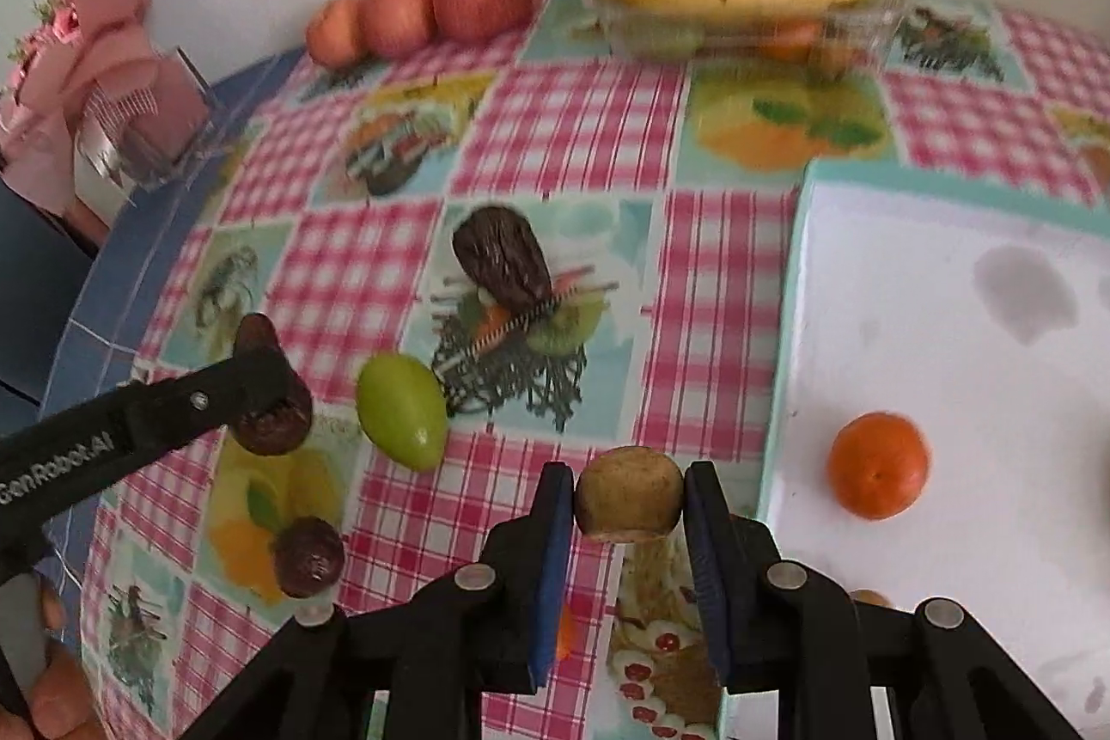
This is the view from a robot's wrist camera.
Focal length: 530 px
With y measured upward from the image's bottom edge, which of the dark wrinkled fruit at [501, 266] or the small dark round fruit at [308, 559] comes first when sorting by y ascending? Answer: the small dark round fruit
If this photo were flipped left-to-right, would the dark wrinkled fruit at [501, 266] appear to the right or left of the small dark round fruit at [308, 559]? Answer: left
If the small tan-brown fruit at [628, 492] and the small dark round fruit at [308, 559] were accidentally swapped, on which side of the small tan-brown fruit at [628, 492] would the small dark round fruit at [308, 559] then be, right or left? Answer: right
